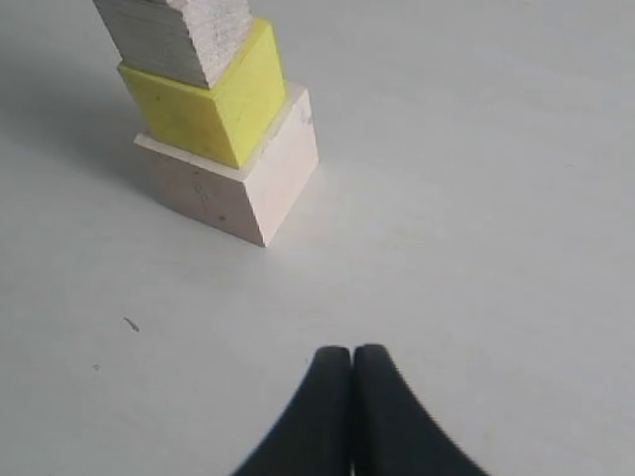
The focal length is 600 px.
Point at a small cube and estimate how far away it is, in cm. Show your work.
Pixel: (219, 123)
Endpoints: (147, 127), (282, 81)
Size in pixels = √((282 - 147)² + (127 - 81)²) = 143 px
Real size ≈ 8.3 cm
Depth = focal length × real size / size in pixels = 600 × 8.3 / 143 = 34.8 cm
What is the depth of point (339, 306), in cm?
38.9
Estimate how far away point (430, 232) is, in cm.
41.3
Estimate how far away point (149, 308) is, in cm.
39.7
